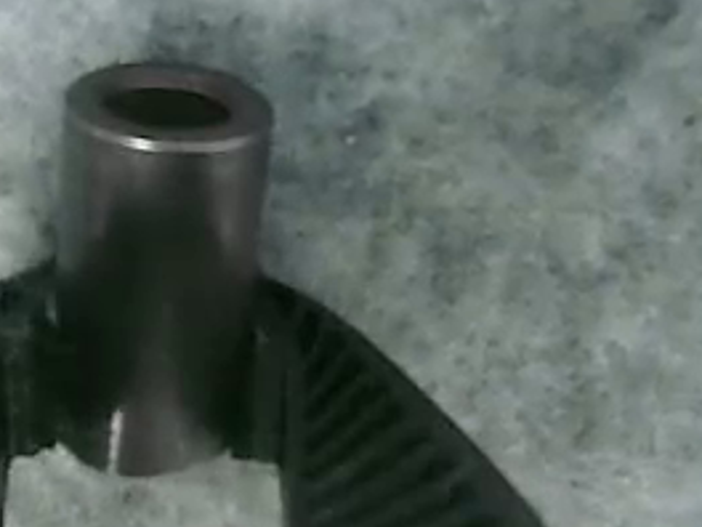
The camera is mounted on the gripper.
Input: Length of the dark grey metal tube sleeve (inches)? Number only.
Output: 1.5
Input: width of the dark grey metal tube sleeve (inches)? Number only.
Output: 0.7
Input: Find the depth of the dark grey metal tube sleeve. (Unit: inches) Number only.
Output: 4.0
